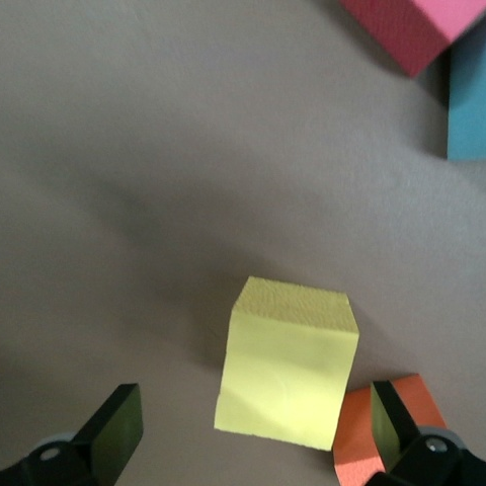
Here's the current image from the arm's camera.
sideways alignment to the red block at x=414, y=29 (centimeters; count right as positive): +7.0
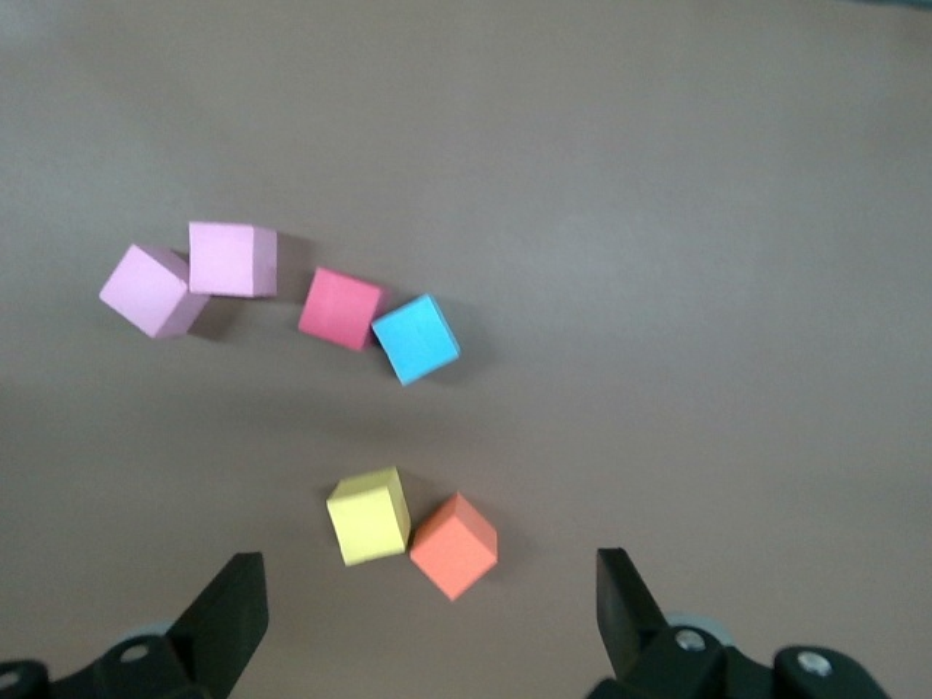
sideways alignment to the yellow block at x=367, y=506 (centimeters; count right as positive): -8.0
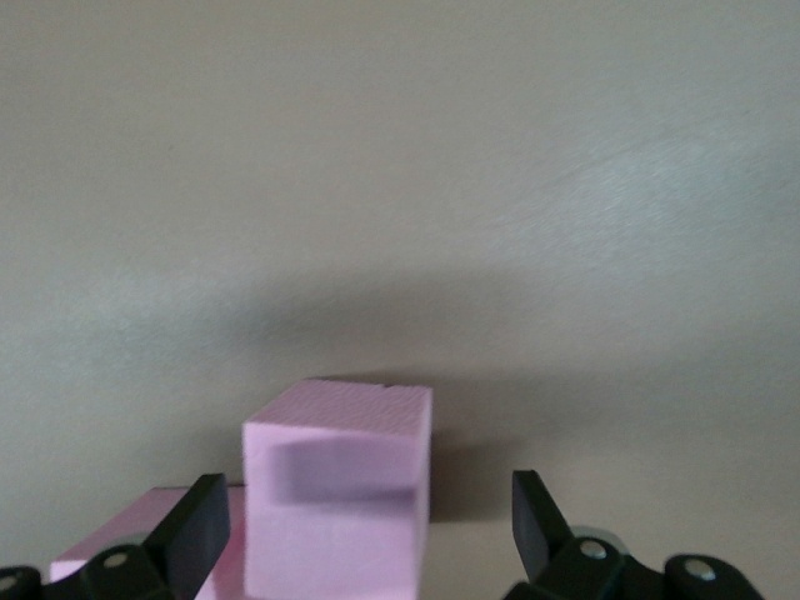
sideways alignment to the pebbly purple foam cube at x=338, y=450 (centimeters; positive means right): -1.0
